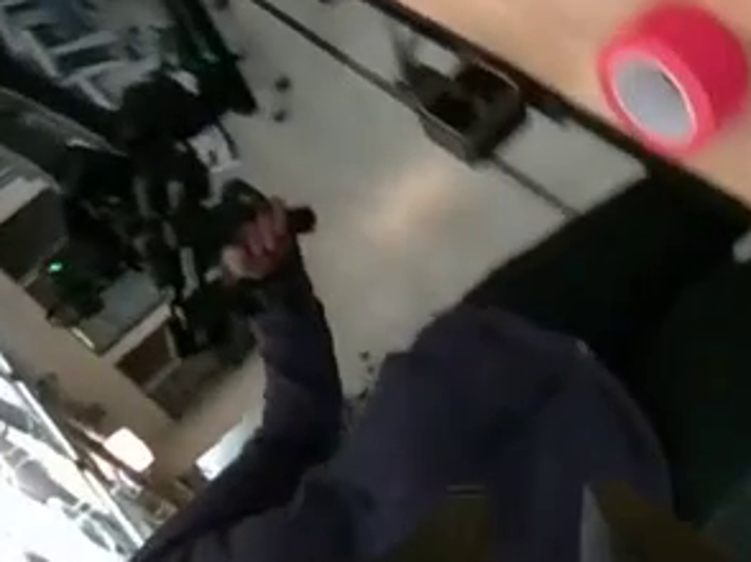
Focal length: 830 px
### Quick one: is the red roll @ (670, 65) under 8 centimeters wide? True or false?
True.

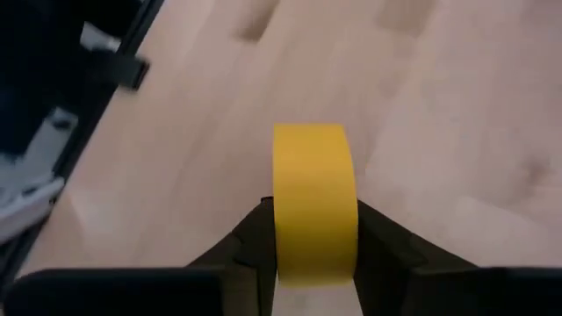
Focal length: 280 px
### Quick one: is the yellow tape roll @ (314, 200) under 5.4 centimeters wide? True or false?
True.

